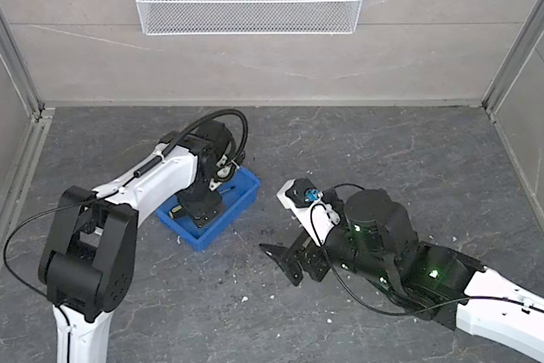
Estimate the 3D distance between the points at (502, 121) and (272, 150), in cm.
62.5
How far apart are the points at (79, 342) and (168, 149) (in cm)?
27.8
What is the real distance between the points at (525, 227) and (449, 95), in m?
0.401
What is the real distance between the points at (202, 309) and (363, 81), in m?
0.686
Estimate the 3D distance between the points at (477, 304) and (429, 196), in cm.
58.0
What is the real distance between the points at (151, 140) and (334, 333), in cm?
60.0
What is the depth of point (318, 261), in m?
0.666
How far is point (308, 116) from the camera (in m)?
1.216
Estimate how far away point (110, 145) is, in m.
1.150
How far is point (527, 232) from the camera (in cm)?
100.7
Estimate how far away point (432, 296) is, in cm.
53.8
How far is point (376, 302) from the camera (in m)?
0.905
